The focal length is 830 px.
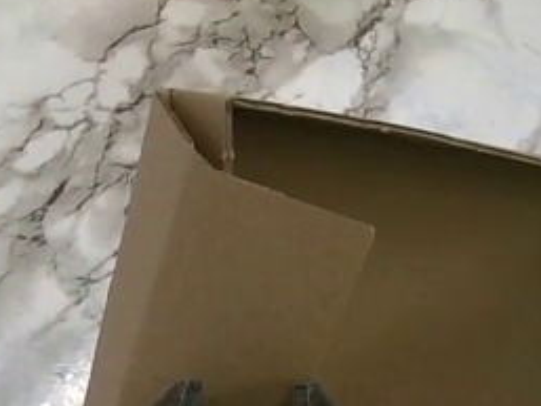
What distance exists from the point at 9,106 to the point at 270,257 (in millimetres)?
167

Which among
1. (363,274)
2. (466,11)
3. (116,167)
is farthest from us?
(466,11)

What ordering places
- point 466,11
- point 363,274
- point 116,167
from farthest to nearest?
point 466,11 → point 116,167 → point 363,274

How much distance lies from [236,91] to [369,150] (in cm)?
15.0

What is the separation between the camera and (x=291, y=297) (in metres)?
0.140

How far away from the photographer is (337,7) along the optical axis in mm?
386

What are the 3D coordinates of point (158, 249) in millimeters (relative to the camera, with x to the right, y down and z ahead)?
(-19, 8, 145)

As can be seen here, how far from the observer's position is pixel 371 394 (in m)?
0.220

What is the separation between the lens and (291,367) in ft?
0.475

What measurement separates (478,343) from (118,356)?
0.371ft

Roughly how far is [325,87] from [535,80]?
14.0 cm

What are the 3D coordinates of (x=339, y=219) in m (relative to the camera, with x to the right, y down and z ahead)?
(0.011, 0.003, 0.136)

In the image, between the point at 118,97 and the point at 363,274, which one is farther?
the point at 118,97

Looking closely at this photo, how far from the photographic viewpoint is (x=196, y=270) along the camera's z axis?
141mm

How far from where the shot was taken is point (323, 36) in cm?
37.0

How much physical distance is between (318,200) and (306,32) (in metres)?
0.193

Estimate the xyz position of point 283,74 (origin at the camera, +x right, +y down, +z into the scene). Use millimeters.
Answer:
(5, -52, 345)

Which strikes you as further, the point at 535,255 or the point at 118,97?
the point at 118,97

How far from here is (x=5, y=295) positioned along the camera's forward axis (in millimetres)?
240

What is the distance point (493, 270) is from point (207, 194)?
108 mm

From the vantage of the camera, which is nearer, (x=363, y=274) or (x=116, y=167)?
(x=363, y=274)

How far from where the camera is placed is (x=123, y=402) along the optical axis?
5.98 inches

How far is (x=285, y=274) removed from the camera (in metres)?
0.139
